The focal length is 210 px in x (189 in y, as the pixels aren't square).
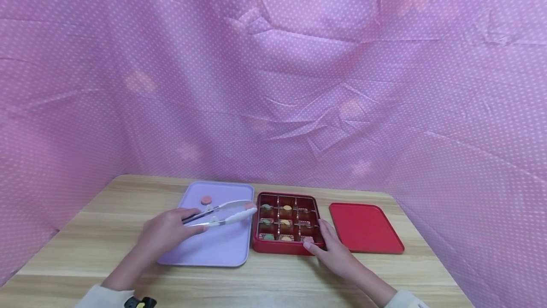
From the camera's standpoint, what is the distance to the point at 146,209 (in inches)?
23.23

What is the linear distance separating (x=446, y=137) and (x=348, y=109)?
0.289 m

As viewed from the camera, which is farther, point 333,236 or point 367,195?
point 367,195

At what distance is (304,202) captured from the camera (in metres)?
0.690

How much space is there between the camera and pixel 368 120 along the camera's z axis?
2.125 feet

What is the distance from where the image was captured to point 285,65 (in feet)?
1.725

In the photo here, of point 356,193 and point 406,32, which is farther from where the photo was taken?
point 356,193

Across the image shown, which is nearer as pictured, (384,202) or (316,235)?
(316,235)

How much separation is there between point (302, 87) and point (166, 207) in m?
0.552

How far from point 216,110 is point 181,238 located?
0.381 meters

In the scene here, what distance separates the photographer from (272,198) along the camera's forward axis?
26.62 inches

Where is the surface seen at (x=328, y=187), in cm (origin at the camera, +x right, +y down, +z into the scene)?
(19.7, 14.1, 79.3)

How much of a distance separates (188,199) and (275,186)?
0.297 meters

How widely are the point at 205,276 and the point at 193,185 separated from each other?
324mm

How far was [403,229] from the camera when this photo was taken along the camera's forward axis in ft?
2.111

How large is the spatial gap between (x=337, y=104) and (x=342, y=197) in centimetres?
36.5

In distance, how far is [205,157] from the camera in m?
0.689

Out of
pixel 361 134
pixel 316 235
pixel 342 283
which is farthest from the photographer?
pixel 361 134

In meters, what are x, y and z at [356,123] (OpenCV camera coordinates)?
(0.251, -0.109, 0.651)

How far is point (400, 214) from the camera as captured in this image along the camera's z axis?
0.701 meters

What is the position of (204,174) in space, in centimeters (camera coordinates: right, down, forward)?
(-26.2, 8.0, 73.9)

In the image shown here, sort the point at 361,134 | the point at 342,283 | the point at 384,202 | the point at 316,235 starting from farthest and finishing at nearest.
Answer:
the point at 384,202, the point at 361,134, the point at 316,235, the point at 342,283

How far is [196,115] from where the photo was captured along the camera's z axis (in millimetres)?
594
